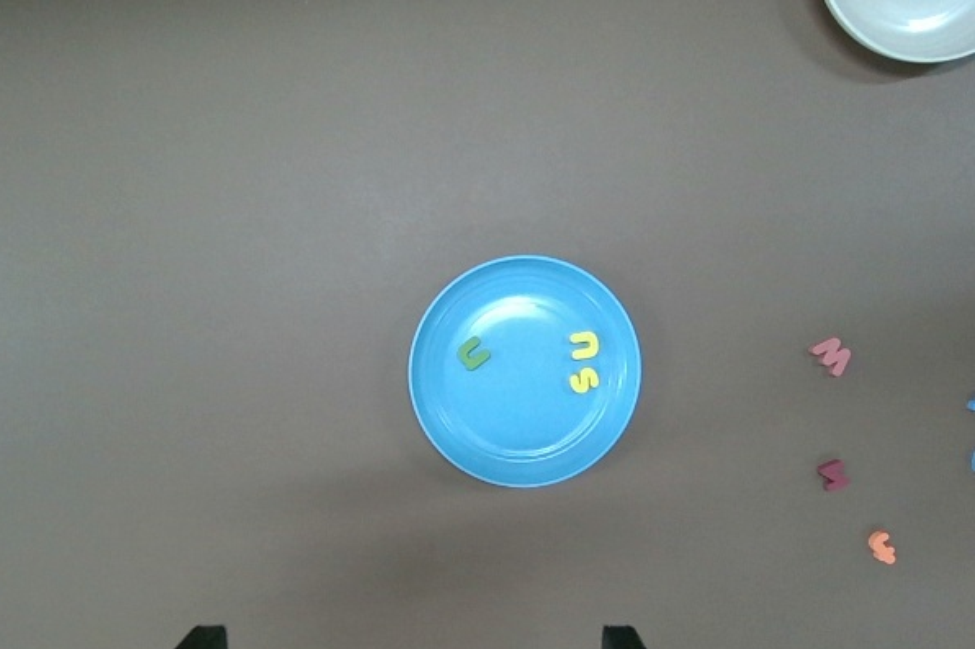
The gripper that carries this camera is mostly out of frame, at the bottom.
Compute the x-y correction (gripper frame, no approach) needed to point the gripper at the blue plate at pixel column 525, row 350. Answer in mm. The gripper should go 70 millimeters to the right and 70 millimeters up.
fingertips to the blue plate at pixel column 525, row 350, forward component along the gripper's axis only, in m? 0.398 meters ahead.
